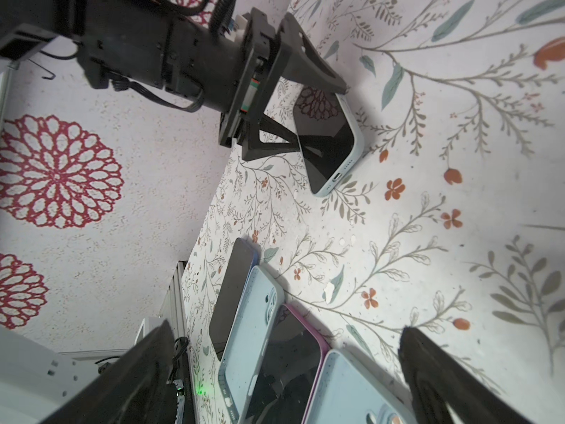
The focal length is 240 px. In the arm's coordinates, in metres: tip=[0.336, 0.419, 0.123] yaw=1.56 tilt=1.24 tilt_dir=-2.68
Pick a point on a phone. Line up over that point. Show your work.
Phone: pixel (326, 125)
Where the gripper would land: (412, 345)
Error right in the picture ≈ -0.026 m
Error up in the picture ≈ 0.187 m
Picture right, in the arm's axes = (cos(yaw), sin(yaw)) = (cos(1.56), sin(1.56)) = (0.011, 1.000)
Picture up, in the arm's axes = (-sin(yaw), cos(yaw)) = (-1.000, 0.011)
Move = error right × picture right + error up × picture up = -0.026 × (0.011, 1.000) + 0.187 × (-1.000, 0.011) = (-0.187, -0.024) m
Goal = tip + move = (0.336, 0.419) + (-0.187, -0.024) = (0.149, 0.395) m
Length of the move = √((-0.187)² + (-0.024)²) = 0.189 m
Already lined up (within 0.02 m)? 0.189 ≥ 0.02, so no
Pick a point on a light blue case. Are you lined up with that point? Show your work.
Light blue case: pixel (262, 298)
Where the gripper would land: (412, 345)
Error right in the picture ≈ -0.164 m
Error up in the picture ≈ 0.050 m
Picture right, in the arm's axes = (cos(yaw), sin(yaw)) = (cos(1.56), sin(1.56)) = (0.011, 1.000)
Picture up, in the arm's axes = (-sin(yaw), cos(yaw)) = (-1.000, 0.011)
Move = error right × picture right + error up × picture up = -0.164 × (0.011, 1.000) + 0.050 × (-1.000, 0.011) = (-0.052, -0.163) m
Goal = tip + move = (0.336, 0.419) + (-0.052, -0.163) = (0.284, 0.256) m
Length of the move = √((-0.052)² + (-0.163)²) = 0.171 m
Lined up (within 0.02 m)? 0.171 ≥ 0.02, so no
